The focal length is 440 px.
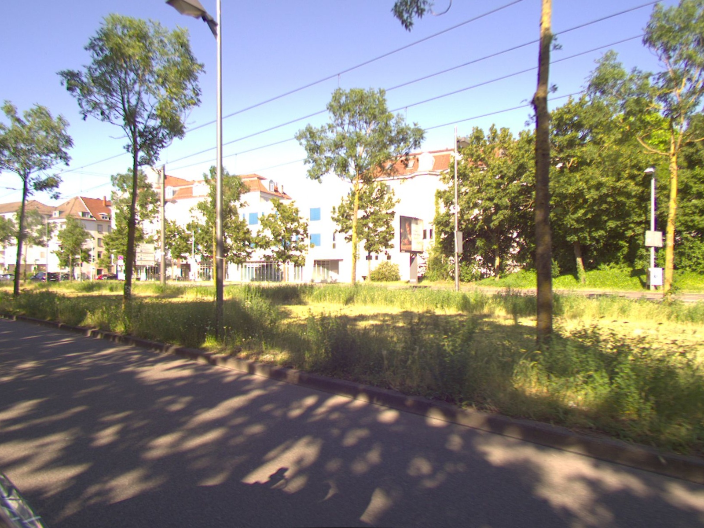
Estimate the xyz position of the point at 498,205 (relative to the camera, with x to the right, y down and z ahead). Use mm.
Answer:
(9670, -3768, 29169)

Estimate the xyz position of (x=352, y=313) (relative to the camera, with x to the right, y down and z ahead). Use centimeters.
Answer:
(1, 156, 1447)

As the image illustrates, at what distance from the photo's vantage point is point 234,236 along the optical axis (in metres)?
48.7

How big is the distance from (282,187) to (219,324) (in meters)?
68.5

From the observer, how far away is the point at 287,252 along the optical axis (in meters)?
44.7

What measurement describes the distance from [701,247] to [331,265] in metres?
41.4

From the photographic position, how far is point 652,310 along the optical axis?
1110cm

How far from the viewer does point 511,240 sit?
3269cm

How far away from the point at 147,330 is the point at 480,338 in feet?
21.4

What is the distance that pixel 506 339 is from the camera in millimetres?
8312

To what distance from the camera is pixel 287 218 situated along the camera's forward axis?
4345 cm

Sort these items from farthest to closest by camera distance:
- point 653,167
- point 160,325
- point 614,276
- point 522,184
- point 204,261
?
point 204,261 → point 522,184 → point 614,276 → point 653,167 → point 160,325

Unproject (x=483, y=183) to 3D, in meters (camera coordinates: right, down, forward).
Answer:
(8.84, -5.26, 29.63)

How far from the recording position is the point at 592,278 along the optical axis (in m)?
26.3

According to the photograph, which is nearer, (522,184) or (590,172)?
(590,172)

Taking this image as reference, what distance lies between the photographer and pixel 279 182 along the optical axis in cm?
7419

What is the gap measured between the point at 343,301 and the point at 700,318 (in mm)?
10704

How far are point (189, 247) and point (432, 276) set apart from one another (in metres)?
42.3

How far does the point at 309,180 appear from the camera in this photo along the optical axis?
20.3 m

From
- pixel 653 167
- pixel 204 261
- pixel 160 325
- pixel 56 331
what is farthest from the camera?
pixel 204 261

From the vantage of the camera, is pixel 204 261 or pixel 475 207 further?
pixel 204 261

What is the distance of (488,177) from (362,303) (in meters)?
16.1
